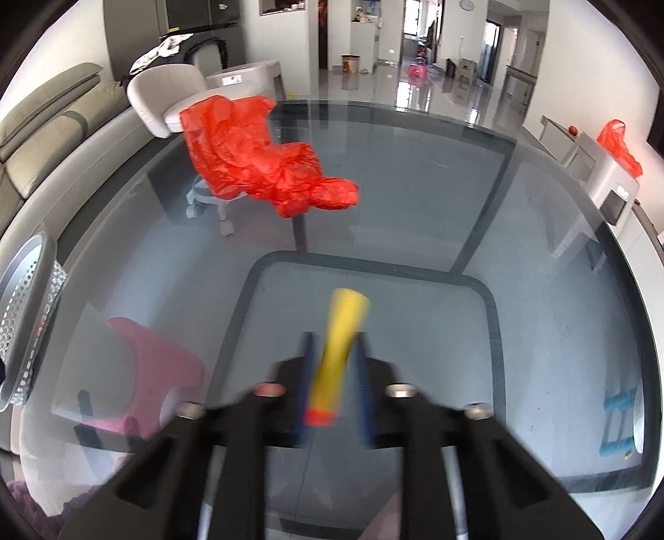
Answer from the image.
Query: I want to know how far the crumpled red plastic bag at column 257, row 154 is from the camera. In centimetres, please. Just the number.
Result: 15.3
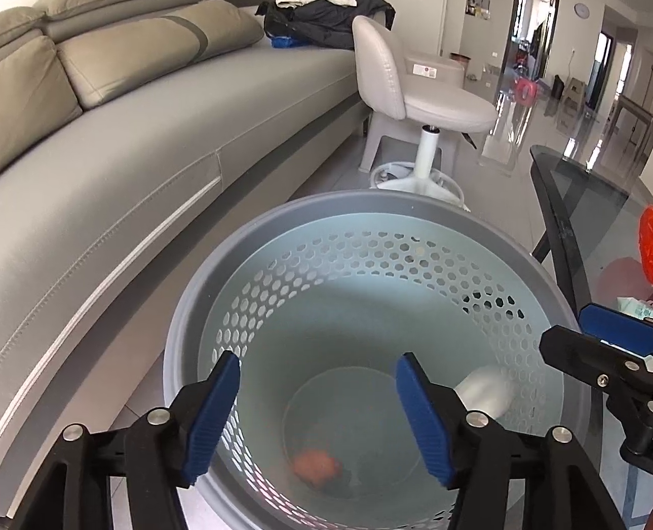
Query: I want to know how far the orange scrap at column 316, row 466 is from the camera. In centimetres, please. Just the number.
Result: 30.2
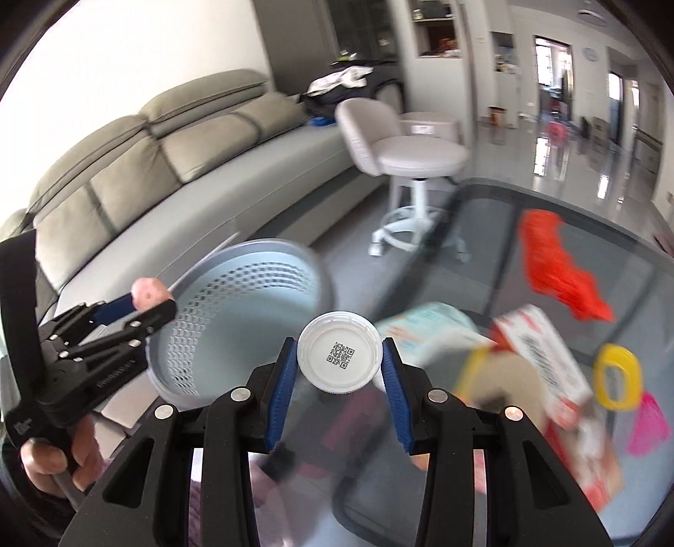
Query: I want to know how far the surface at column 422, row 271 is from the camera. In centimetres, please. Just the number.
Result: 30.8
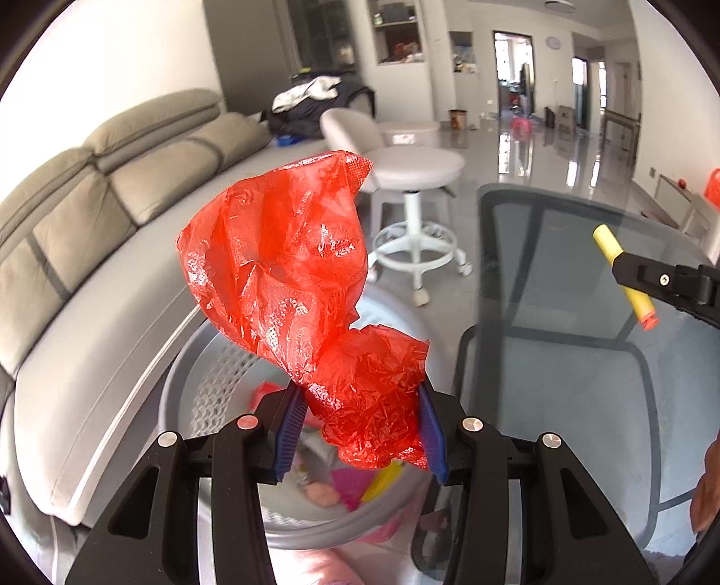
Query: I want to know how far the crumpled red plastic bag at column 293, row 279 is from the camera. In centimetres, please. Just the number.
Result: 9.8
